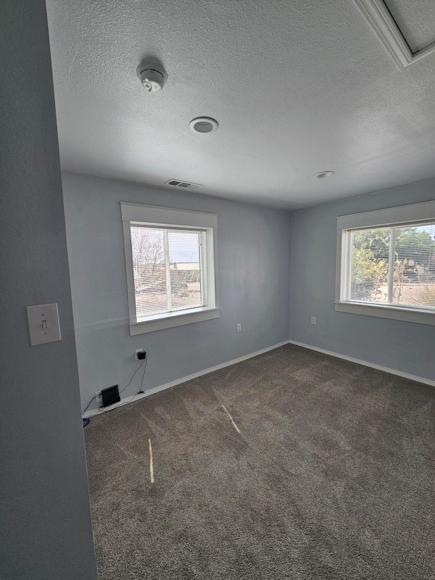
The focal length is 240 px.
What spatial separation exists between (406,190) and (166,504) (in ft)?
12.9

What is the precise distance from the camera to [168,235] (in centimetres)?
291

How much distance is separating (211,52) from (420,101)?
1.23m

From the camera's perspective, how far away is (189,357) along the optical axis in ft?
10.2

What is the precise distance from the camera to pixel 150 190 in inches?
105

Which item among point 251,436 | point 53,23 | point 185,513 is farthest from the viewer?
point 251,436

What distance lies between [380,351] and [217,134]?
3349mm

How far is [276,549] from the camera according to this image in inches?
48.7

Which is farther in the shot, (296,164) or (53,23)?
(296,164)

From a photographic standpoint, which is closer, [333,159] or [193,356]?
[333,159]

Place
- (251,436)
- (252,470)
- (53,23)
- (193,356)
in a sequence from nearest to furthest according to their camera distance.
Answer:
1. (53,23)
2. (252,470)
3. (251,436)
4. (193,356)

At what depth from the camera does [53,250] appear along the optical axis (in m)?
0.77

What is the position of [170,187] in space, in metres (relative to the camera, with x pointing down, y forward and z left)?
(-1.19, 2.74, 0.54)

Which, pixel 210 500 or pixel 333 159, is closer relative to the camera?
pixel 210 500

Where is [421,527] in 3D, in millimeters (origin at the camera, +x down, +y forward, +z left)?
(1337, 1323, -1148)

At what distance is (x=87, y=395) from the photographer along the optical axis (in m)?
2.38

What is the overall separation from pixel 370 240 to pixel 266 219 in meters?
1.53

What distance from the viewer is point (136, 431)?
7.09 feet

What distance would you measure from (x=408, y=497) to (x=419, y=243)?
8.80 feet

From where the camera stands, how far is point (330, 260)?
3686mm

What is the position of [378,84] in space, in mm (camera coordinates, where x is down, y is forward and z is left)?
(-1056, 1211, -827)

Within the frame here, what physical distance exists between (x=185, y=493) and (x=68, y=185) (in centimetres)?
268

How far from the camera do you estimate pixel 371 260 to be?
3.34 meters
